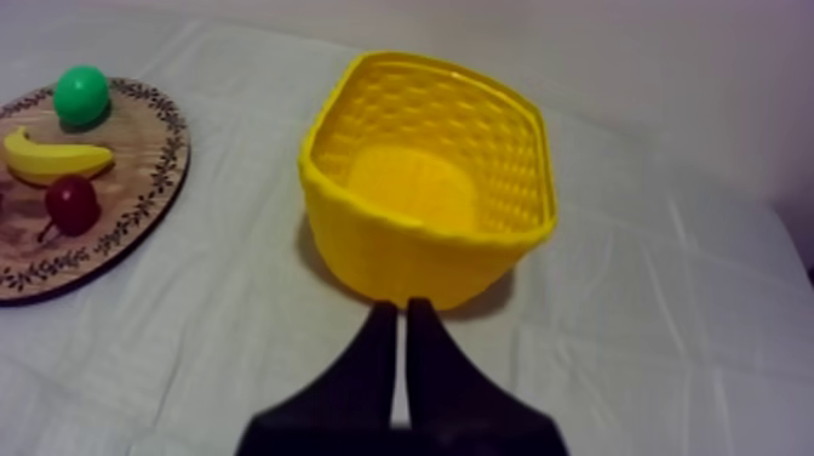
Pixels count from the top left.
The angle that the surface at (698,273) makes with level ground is 0°.
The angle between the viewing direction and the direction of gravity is 43°.
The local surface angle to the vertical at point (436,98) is 5°.
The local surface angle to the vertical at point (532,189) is 14°.
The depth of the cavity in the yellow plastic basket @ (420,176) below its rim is 10.5 centimetres.
